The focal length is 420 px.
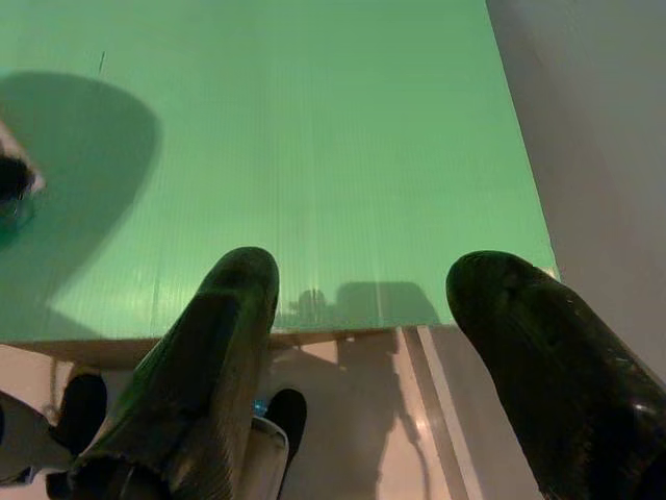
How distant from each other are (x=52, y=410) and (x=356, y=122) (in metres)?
0.686

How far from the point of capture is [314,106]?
10.52 inches

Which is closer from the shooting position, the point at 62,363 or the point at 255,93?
the point at 255,93

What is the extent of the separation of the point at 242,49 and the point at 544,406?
0.937 feet

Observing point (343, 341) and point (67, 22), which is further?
point (343, 341)

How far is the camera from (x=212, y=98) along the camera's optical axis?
268 millimetres

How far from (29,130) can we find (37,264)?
0.289ft

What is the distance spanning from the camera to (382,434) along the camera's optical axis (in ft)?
2.275

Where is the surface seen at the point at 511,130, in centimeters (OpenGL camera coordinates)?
(11.2, 7.2, -26.4)

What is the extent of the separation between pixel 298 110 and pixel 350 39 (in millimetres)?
72

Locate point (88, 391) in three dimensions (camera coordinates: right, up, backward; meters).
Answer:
(-0.381, -0.226, -0.656)

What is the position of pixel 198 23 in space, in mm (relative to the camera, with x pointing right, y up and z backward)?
(-94, 156, -294)

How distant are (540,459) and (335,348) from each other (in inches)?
27.10

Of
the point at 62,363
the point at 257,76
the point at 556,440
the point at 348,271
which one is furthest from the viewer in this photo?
the point at 62,363

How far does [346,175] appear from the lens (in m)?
0.248

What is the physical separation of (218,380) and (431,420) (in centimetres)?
69.2

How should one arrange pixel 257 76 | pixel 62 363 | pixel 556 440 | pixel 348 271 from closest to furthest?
pixel 556 440, pixel 348 271, pixel 257 76, pixel 62 363

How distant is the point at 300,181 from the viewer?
0.246m

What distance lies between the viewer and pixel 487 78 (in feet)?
0.922

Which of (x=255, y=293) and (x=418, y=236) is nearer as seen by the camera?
(x=255, y=293)

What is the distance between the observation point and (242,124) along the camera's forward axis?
0.856 feet

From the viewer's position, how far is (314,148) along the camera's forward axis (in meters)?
0.255

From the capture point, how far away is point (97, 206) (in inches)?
9.44
